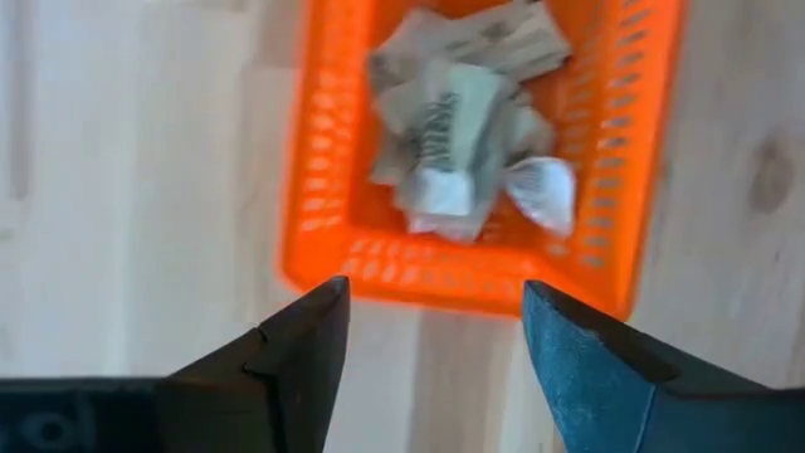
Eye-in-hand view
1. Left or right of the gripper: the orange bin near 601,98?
Right.
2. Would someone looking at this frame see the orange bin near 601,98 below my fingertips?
No.
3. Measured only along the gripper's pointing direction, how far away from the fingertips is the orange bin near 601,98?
0.061 metres.
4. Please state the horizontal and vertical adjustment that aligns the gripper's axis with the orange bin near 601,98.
0.062 metres right, then 0.050 metres up.
